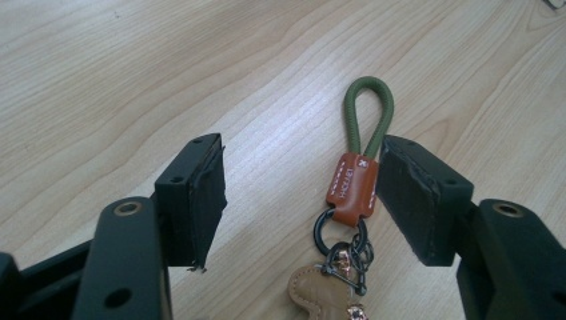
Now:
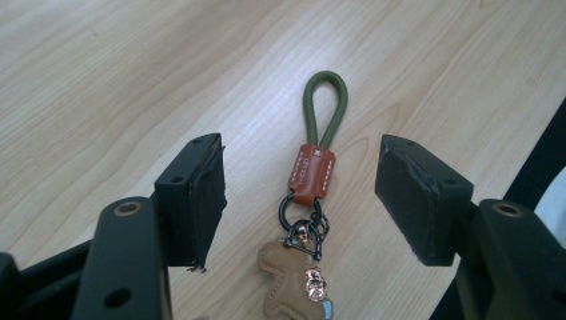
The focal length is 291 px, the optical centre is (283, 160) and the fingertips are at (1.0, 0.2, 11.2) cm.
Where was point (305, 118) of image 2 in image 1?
[345, 124]
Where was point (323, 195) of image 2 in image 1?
[369, 214]
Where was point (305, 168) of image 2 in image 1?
[347, 180]
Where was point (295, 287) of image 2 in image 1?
out of view
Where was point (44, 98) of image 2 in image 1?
[49, 76]
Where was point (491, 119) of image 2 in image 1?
[552, 145]
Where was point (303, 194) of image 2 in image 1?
[344, 210]
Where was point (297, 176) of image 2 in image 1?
[337, 189]
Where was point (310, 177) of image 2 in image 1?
[354, 191]
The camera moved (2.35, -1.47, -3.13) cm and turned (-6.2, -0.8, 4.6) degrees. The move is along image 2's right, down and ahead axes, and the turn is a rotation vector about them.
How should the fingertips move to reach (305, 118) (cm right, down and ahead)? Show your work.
Same point in image 1: (345, 124)
Lens distortion: small
Without the rotation = (345, 124) rotated by (6.2, 0.8, -4.6) degrees = (346, 86)
Parallax in x = 346 − 305 = 41 px
Pixels from centre = 346 − 283 = 63 px
Depth = (focal length × move right − pixels from centre × move ahead) ÷ parallax = (291 × 2.35 − 63 × (-3.13)) ÷ 41 = (683.85 − (-197.19)) ÷ 41 = 881.04 ÷ 41 = 21.5 cm
Right of the camera = (x − centre x) × depth ÷ focal length = (305 − 283) × 21.5 ÷ 291 = 1.6 cm
Down from the camera = (y − centre y) × depth ÷ focal length = (118 − 160) × 21.5 ÷ 291 = -3.1 cm
Offset = (right, down, depth) − fingertips = (1.6, -3.1, 21.5) − (1.0, 0.2, 11.2) = (0.6, -3.3, 10.3) cm
Between the fingers? no
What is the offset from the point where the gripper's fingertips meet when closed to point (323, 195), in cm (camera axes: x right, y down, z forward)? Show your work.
Same point in image 1: (369, 214)
Lens distortion: small
Without the rotation = (369, 214) rotated by (6.2, 0.8, -4.6) degrees = (375, 175)
Parallax in x = 375 − 323 = 52 px
Pixels from centre = 375 − 283 = 92 px
Depth = (focal length × move right − pixels from centre × move ahead) ÷ parallax = (291 × 2.35 − 92 × (-3.13)) ÷ 52 = (683.85 − (-287.96)) ÷ 52 = 971.81 ÷ 52 = 18.7 cm
Right of the camera = (x − centre x) × depth ÷ focal length = (323 − 283) × 18.7 ÷ 291 = 2.6 cm
Down from the camera = (y − centre y) × depth ÷ focal length = (195 − 160) × 18.7 ÷ 291 = 2.2 cm
Offset = (right, down, depth) − fingertips = (2.6, 2.2, 18.7) − (1.0, 0.2, 11.2) = (1.6, 2.0, 7.5) cm
Between the fingers? no
